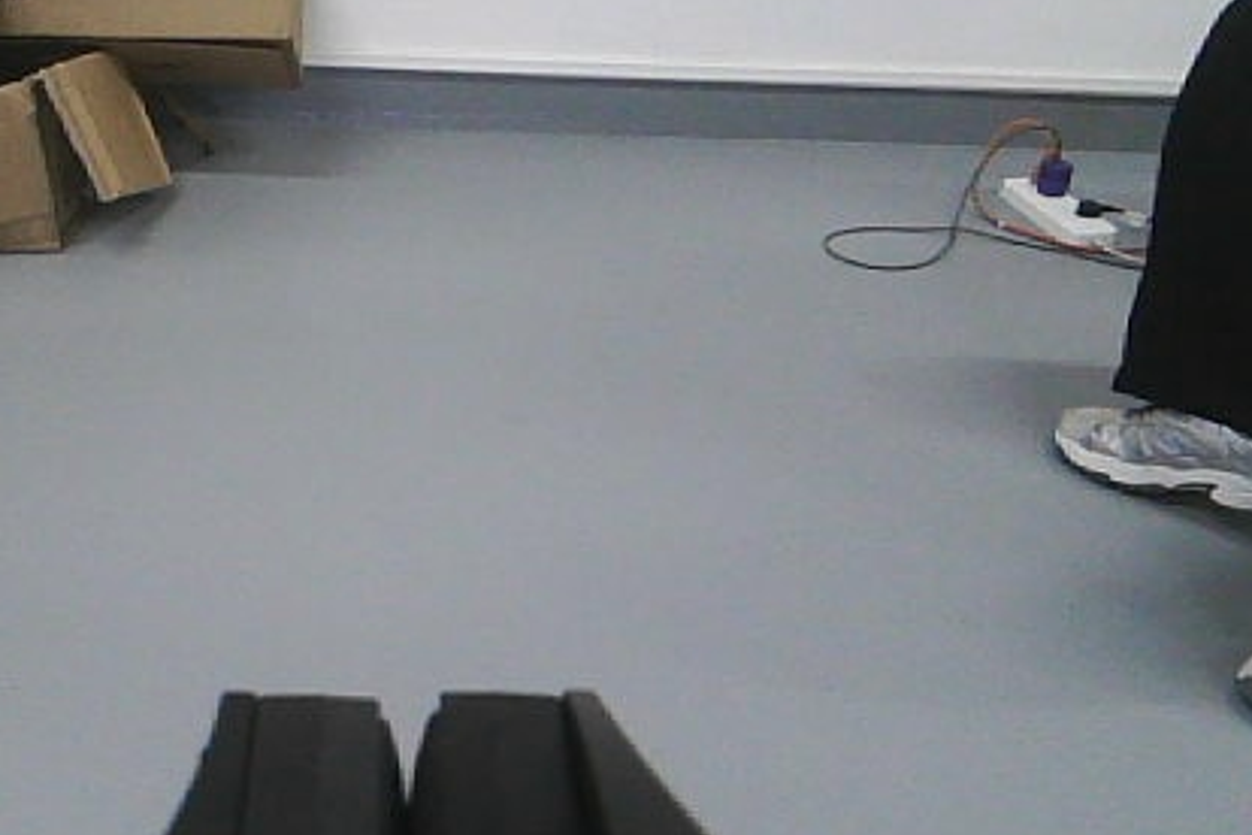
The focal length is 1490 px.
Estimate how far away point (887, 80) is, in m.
2.646
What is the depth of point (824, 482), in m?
1.786
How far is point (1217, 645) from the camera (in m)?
1.550
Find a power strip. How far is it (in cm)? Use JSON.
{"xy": [1056, 219], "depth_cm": 239.2}
